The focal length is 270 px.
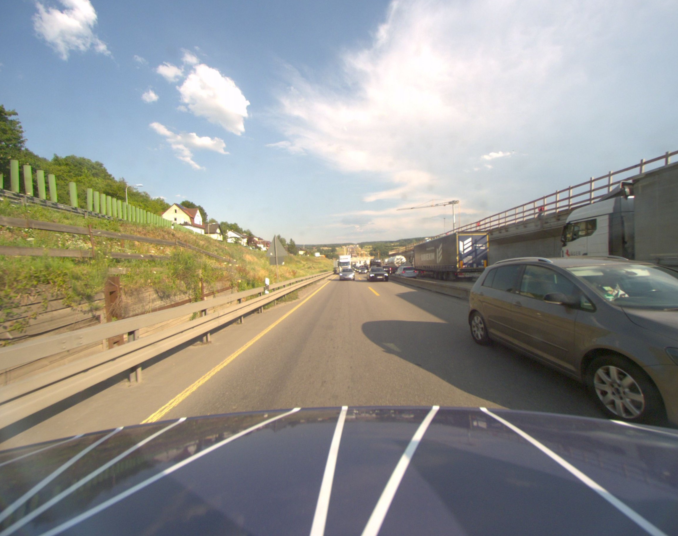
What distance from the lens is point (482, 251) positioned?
20591 millimetres

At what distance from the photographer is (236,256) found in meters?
30.0

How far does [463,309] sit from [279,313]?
6.82 meters

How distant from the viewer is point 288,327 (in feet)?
25.2

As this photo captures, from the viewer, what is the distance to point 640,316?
3184mm

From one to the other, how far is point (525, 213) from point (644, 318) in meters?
23.3

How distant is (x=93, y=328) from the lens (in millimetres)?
5205

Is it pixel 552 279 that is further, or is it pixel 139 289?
pixel 139 289

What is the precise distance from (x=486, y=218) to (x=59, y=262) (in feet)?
106

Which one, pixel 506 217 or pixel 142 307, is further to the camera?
pixel 506 217

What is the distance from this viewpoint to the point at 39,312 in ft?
14.0

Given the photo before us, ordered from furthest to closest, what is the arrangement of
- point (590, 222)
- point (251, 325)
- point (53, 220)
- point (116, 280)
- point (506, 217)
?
point (506, 217) → point (53, 220) → point (590, 222) → point (251, 325) → point (116, 280)

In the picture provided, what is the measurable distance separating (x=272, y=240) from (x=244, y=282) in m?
3.05

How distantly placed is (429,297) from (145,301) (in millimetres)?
11317

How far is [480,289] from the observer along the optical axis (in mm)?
4973

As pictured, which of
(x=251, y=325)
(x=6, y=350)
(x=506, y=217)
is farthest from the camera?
(x=506, y=217)

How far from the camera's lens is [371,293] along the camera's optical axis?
16173 millimetres

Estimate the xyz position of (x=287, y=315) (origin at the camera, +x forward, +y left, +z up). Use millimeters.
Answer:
(9643, 1827, -1720)

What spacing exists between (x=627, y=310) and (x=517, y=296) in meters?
1.15

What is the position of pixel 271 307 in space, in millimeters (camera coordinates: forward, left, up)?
(10908, 2715, -1604)

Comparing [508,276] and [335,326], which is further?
[335,326]

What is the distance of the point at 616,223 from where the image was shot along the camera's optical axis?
337 inches

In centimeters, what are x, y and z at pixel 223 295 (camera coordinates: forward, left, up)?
(1105, 468, -113)
